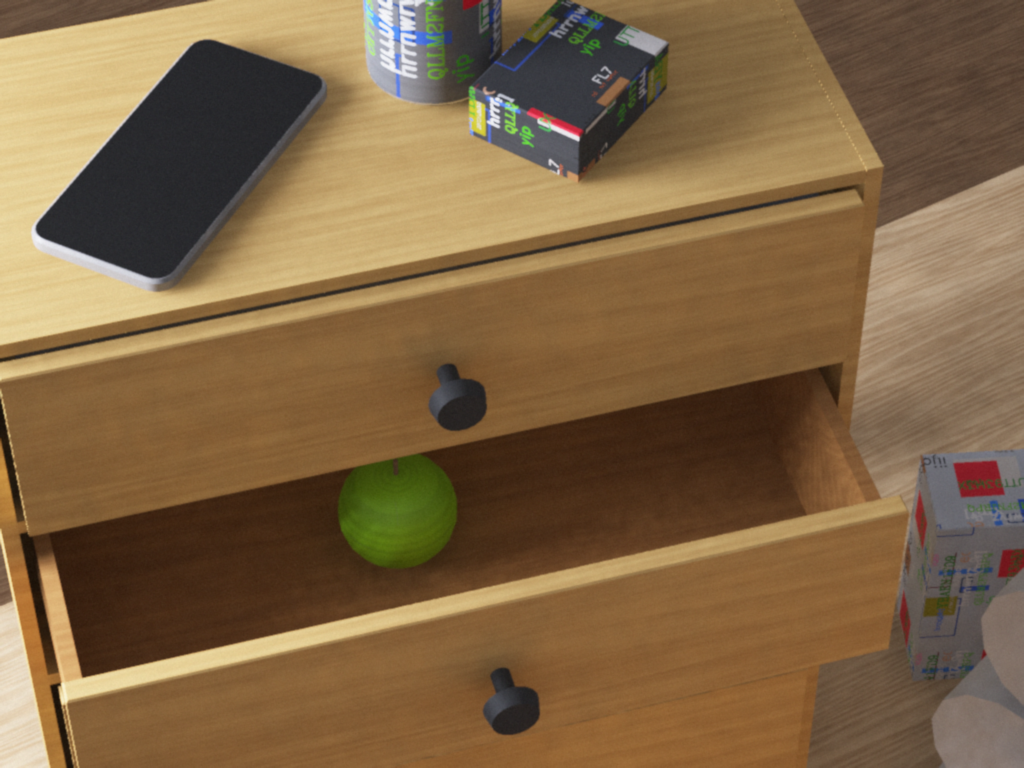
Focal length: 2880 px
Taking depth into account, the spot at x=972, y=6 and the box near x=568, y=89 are 8.0 feet apart.
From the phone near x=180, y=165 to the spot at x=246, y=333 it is 0.3 feet.
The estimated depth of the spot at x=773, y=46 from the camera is 4.7 feet.
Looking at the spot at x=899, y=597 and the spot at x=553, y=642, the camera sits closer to the spot at x=553, y=642.
